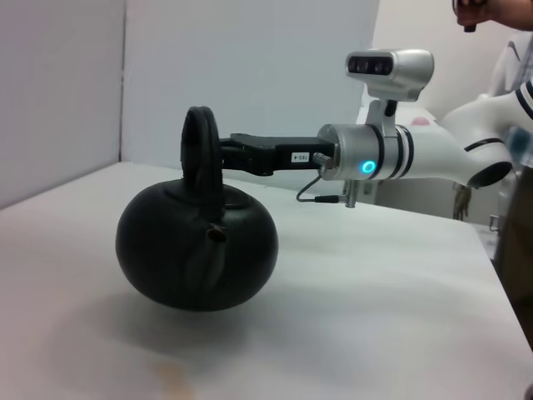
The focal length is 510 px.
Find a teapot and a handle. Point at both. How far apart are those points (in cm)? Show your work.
Teapot: at (196, 245), depth: about 35.1 cm
Handle: at (201, 142), depth: about 36.1 cm
Gap in the image plane: about 7.3 cm
Depth gap = 36.1 - 35.1 = 1.0 cm
Total distance = sqrt(gap in the image plane^2 + depth gap^2) = sqrt(7.3^2 + 1.0^2) = 7.4 cm
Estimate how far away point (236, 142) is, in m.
0.456
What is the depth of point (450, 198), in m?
2.339
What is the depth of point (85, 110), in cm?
75.9
